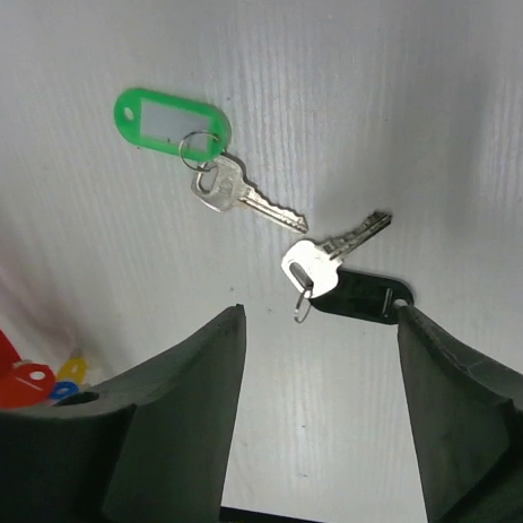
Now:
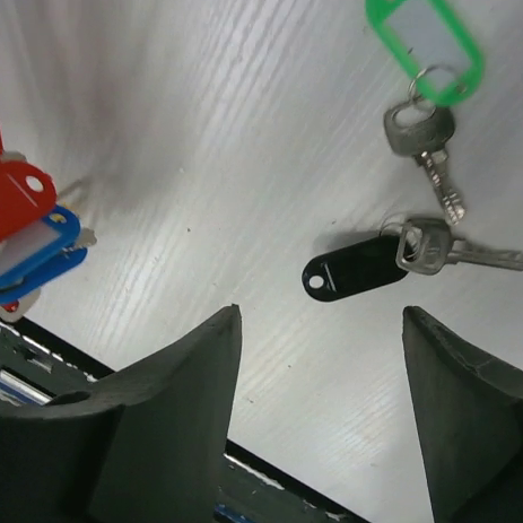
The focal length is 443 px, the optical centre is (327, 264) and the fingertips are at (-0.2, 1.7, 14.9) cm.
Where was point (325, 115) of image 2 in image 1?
[163, 218]
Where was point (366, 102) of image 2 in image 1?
[177, 191]
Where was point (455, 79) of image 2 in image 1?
[208, 134]
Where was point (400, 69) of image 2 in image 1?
[173, 156]
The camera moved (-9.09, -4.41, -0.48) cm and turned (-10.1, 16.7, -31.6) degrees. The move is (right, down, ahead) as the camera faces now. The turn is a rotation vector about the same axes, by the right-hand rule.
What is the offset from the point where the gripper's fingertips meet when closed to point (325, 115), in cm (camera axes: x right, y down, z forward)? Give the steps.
In image 1: (163, 218)
Lens distortion: small
Without the rotation = (163, 218) rotated by (10.1, -16.7, 31.6) degrees = (73, -12)
Disparity in x = 73 - 325 = -252 px
Pixels from centre = 73 - 327 = -254 px
Depth = (focal length * move right - pixels from centre * move ahead) / disparity = (443 * (-9.09) - (-254) * (-0.48)) / (-252) = (-4026.87 - 121.92) / (-252) = -4148.79 / (-252) = 16.5 cm
Right of the camera = (x - centre x) * depth / focal length = (325 - 327) * 16.5 / 443 = -0.1 cm
Down from the camera = (y - centre y) * depth / focal length = (115 - 264) * 16.5 / 443 = -5.5 cm
Offset = (right, down, depth) - fingertips = (-0.1, -5.5, 16.5) - (-0.2, 1.7, 14.9) = (0.1, -7.2, 1.6) cm
Would the fingertips close on that exact spot? no
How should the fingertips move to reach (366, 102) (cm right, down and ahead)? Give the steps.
In image 1: (177, 191)
Lens distortion: small
Without the rotation = (177, 191) rotated by (10.1, -16.7, 31.6) degrees = (106, -30)
Disparity in x = 106 - 366 = -260 px
Pixels from centre = 106 - 327 = -221 px
Depth = (focal length * move right - pixels from centre * move ahead) / disparity = (443 * (-9.09) - (-221) * (-0.48)) / (-260) = (-4026.87 - 106.08) / (-260) = -4132.95 / (-260) = 15.9 cm
Right of the camera = (x - centre x) * depth / focal length = (366 - 327) * 15.9 / 443 = 1.4 cm
Down from the camera = (y - centre y) * depth / focal length = (102 - 264) * 15.9 / 443 = -5.8 cm
Offset = (right, down, depth) - fingertips = (1.4, -5.8, 15.9) - (-0.2, 1.7, 14.9) = (1.6, -7.5, 1.0) cm
Would the fingertips close on that exact spot? no
